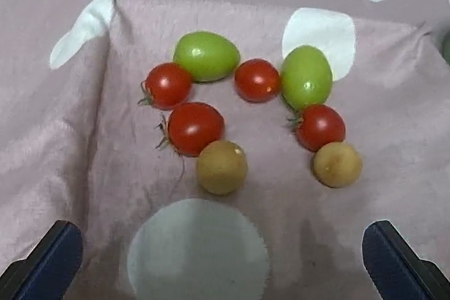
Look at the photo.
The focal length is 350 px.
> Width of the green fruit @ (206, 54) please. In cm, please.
Close to 4 centimeters.
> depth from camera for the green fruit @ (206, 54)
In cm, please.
Roughly 22 centimeters.
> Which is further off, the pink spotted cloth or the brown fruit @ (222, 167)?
The pink spotted cloth sits farther back.
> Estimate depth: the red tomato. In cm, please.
It's roughly 20 centimeters from the lens.
